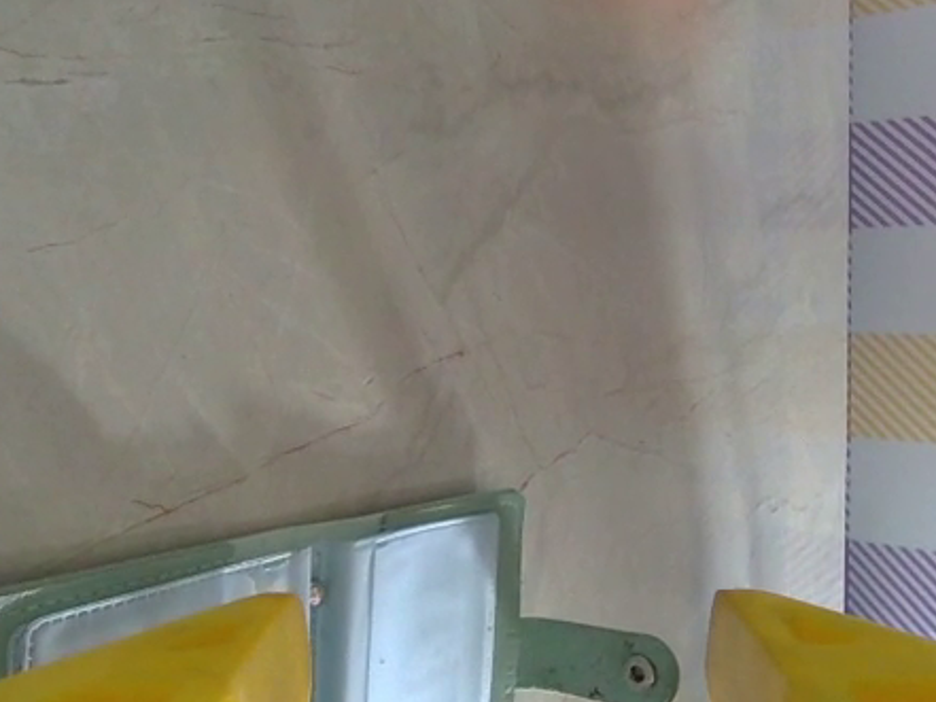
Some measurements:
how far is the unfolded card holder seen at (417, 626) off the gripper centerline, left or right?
Close to 2.1 cm left.
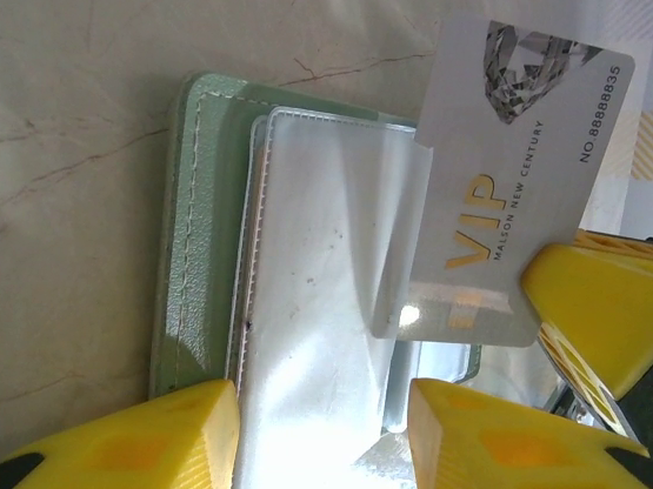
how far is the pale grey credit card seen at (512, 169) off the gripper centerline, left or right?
Close to 5.1 cm right.
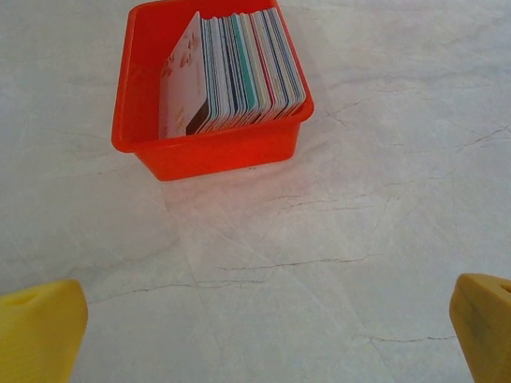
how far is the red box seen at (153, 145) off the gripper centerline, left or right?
Close to 5.2 cm left.
